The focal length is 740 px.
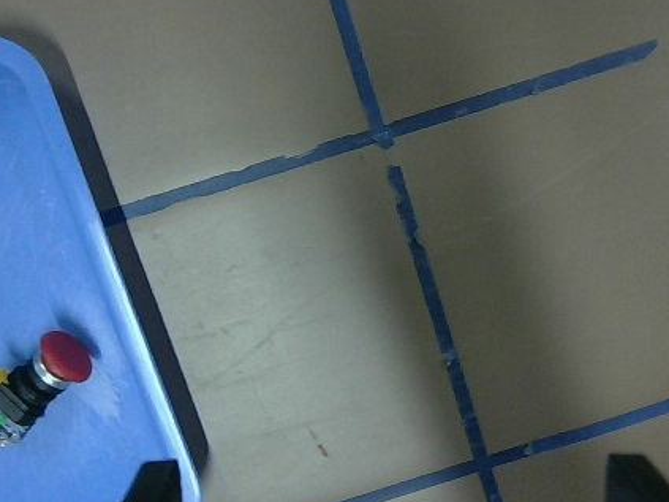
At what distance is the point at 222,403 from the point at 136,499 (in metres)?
0.369

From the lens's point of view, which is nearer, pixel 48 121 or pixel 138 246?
pixel 48 121

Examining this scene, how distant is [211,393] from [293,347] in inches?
2.43

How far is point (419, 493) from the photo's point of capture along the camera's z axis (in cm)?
51.1

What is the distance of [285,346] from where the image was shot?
48.4 centimetres

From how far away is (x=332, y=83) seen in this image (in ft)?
1.471

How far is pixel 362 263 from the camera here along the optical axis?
47.4cm

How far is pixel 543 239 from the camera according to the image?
1.561 feet

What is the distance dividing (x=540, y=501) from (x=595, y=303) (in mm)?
144

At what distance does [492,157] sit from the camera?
1.516 feet

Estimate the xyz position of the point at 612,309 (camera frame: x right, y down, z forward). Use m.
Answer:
(0.184, 0.039, 0.490)

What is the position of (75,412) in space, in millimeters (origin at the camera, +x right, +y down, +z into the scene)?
(-167, 104, 483)

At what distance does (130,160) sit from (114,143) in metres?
0.014

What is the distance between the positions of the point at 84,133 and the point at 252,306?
149mm

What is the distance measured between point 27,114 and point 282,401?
0.240 meters

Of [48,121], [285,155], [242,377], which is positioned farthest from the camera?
[242,377]

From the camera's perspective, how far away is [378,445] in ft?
1.647

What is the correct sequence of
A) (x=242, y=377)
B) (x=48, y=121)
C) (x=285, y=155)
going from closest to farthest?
(x=48, y=121)
(x=285, y=155)
(x=242, y=377)

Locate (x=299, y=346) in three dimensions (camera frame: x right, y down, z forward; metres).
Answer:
(-0.023, 0.061, 0.484)

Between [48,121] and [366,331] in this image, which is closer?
[48,121]

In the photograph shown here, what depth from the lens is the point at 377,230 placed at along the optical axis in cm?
46.9

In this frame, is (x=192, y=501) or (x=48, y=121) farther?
(x=192, y=501)

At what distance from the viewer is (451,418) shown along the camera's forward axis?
1.643 ft
